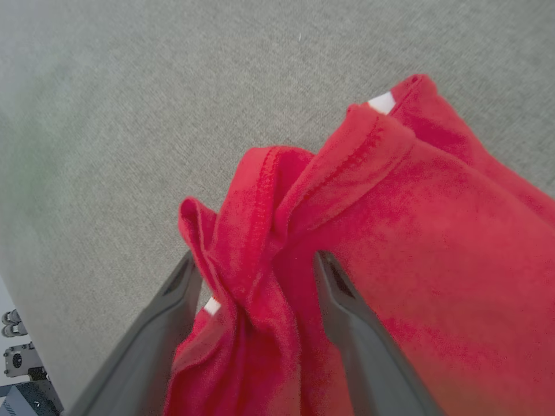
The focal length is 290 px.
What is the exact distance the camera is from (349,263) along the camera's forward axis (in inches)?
4.68

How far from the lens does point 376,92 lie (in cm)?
14.0

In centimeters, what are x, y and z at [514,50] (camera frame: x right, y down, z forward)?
(10.7, -7.2, 13.3)

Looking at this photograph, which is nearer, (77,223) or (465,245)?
(465,245)

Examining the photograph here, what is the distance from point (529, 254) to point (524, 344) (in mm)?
32

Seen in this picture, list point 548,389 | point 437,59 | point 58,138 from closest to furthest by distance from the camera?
point 548,389 < point 437,59 < point 58,138

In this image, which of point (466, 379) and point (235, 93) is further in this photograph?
point (235, 93)

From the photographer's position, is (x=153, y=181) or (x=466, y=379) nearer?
(x=466, y=379)

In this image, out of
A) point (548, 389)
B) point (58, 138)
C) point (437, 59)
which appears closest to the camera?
point (548, 389)

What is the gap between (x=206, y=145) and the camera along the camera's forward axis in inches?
6.18

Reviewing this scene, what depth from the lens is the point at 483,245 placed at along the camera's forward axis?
0.358 ft

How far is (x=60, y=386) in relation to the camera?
6.58 inches

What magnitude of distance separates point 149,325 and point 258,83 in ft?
0.437

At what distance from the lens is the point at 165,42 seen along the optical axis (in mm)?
181

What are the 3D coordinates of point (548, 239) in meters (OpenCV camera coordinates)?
(0.096, 0.011, 0.105)

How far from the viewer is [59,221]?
0.184 m

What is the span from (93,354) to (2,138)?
0.199 metres

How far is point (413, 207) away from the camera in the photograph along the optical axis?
0.115 metres

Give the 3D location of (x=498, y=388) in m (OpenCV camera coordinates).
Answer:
(0.078, 0.064, 0.103)

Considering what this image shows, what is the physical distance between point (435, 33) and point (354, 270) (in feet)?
0.399

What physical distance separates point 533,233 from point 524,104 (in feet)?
0.193

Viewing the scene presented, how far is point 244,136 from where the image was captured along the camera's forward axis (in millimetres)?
152

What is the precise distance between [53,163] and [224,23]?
154 mm
